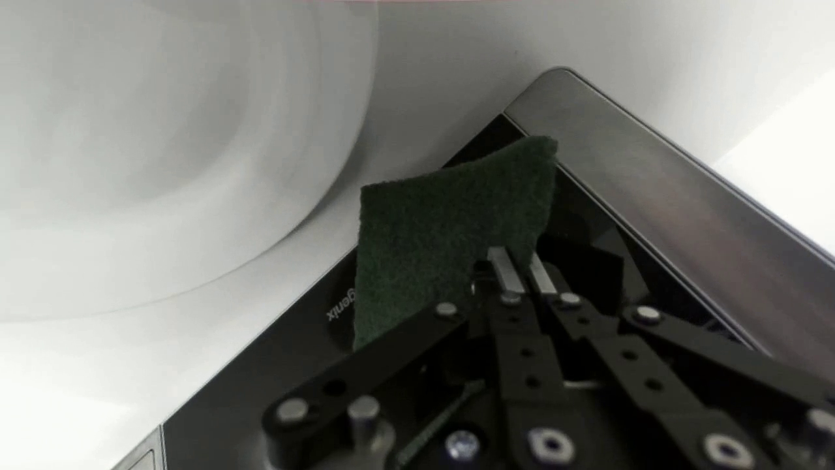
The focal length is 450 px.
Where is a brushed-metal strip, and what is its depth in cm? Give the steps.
Position in the image: (665, 205)
Edge pixels: (660, 260), (720, 177)
Span in the image = sqrt((720 - 660)^2 + (260 - 177)^2) = 102 px
Actual span: about 4.0 cm
Depth = focal length * actual span / span in the image = 450 * 4.0 / 102 = 17.6 cm
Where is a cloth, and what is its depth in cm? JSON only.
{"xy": [437, 229], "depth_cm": 18.3}
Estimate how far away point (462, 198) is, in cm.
17.9
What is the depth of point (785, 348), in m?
0.150
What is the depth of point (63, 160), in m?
0.180
